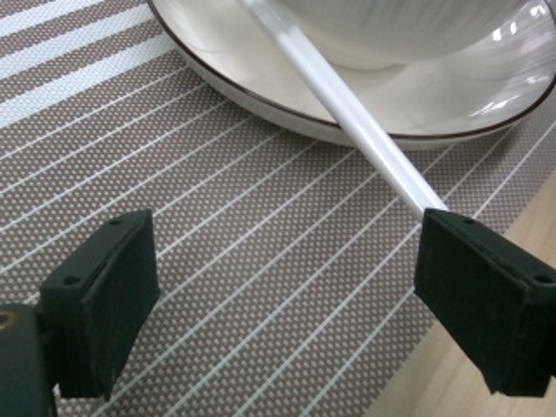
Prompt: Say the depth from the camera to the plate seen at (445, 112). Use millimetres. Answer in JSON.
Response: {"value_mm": 162}

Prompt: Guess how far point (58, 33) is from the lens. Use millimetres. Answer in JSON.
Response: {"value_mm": 157}

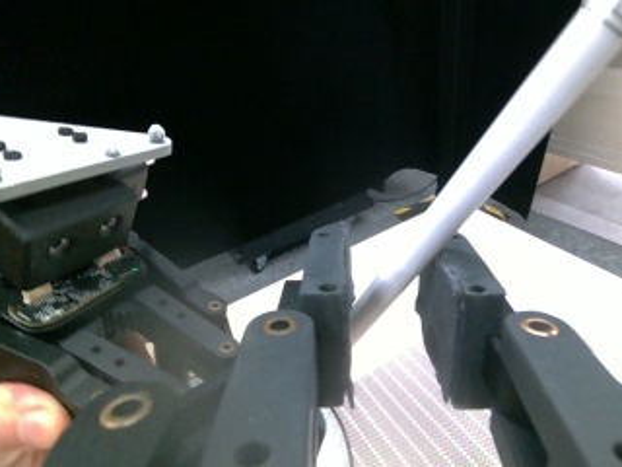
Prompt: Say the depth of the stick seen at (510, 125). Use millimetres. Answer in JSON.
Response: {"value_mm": 67}

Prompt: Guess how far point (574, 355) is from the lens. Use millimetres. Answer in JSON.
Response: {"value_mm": 57}

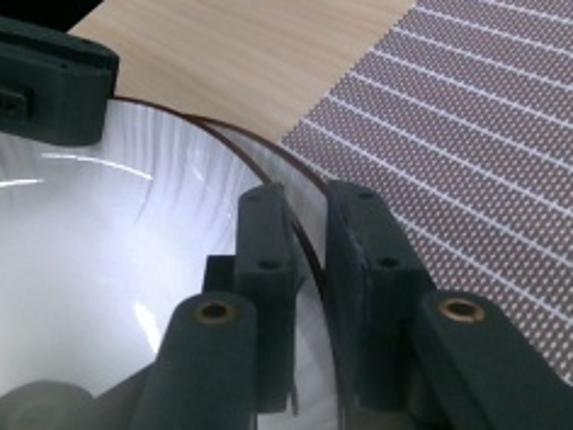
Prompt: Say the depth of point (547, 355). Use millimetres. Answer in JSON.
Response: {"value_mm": 126}

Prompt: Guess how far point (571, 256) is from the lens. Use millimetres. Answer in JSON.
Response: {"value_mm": 136}

